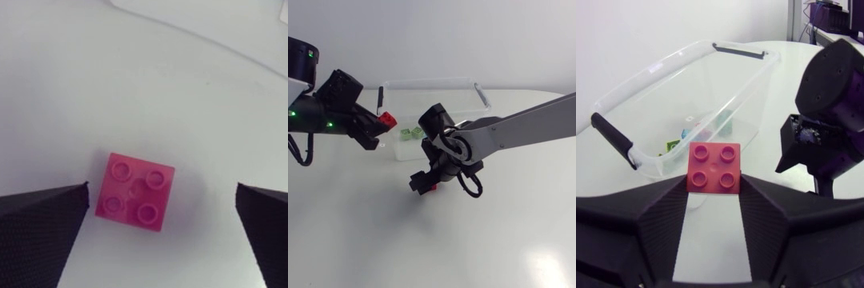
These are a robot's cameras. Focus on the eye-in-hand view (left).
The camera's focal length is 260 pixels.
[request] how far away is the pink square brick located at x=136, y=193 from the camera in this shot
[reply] Around 11.5 centimeters.
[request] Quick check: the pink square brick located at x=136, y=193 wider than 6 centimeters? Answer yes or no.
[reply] no
